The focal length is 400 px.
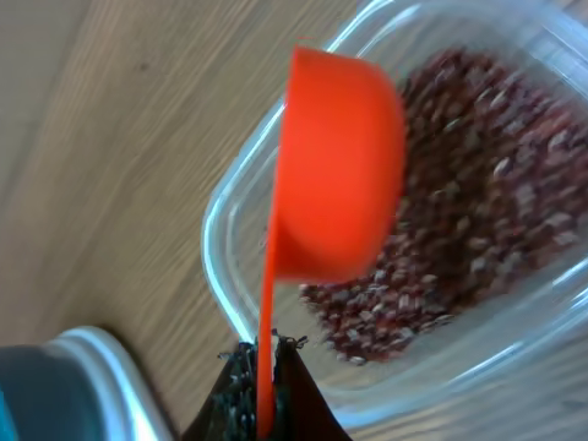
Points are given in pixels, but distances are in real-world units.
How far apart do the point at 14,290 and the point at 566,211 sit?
1.760 ft

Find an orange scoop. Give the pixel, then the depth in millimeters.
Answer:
(339, 172), 94 millimeters

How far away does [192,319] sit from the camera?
0.294m

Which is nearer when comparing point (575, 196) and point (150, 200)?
point (575, 196)

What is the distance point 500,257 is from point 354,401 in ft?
0.251

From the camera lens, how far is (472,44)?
5.88 inches

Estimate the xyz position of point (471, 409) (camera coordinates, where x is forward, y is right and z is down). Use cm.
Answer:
(19.6, 8.5, 9.2)

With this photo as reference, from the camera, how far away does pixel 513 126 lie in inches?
5.91

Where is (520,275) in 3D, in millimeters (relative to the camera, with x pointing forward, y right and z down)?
(142, 79, 19)

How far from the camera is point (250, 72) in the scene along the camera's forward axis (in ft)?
0.832

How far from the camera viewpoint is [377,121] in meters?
0.098

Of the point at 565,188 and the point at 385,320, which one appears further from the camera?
the point at 385,320

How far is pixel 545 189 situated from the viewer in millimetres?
141

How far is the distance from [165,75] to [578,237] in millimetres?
275

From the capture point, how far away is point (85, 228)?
36.4 centimetres

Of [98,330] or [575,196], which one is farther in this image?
[98,330]

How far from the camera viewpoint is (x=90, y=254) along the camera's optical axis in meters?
0.363

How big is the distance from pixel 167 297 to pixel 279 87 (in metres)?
0.181
